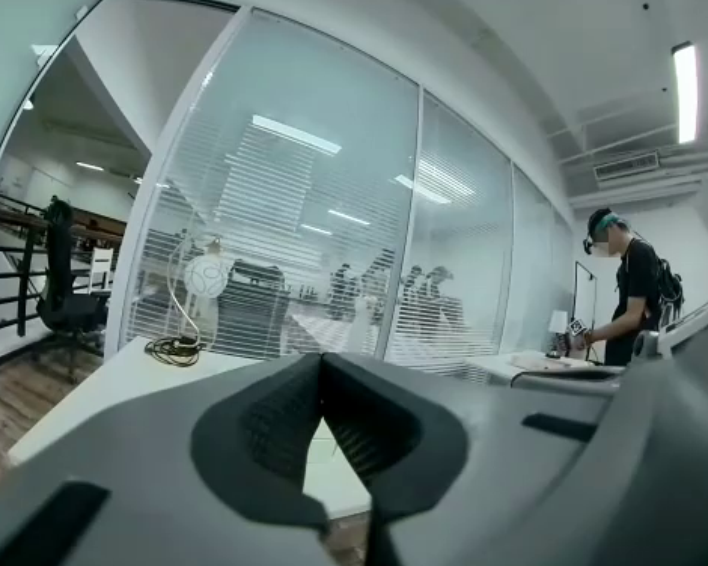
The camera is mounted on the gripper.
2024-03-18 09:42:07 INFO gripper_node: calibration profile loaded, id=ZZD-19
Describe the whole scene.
A gripper with dark, textured jaws fills the bottom of the view, in a bright office with white walls and ceiling lights. A long glass partition with blinds runs across the middle, with a white surface holding a coiled cable in front of it. On the right, a person wearing a headset and a backpack stands at a table, and on the left there is a black office chair on a wooden floor.
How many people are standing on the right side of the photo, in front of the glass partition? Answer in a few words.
One person
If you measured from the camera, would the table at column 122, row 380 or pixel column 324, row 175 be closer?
the table at column 122, row 380
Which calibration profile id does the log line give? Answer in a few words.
ZZD-19
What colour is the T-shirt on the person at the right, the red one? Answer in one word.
Black
